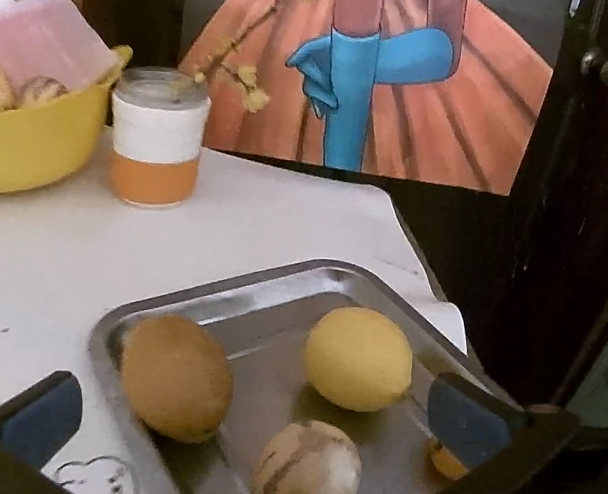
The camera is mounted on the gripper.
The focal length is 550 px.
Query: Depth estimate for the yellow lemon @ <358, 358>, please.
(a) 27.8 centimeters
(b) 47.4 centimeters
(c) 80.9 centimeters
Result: a
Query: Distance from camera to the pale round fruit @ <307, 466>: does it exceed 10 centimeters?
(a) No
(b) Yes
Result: b
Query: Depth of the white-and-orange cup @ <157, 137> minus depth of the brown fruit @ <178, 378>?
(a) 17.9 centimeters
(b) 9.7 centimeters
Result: a
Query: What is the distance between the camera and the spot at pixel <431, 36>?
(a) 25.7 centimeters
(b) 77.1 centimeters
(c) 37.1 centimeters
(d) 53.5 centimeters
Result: b
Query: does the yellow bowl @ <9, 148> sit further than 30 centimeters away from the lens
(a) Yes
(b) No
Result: a
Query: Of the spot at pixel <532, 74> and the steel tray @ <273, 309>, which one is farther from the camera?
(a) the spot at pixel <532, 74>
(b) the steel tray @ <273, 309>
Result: a
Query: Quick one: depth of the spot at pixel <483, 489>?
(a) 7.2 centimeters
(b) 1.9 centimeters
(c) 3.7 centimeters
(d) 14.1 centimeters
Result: a
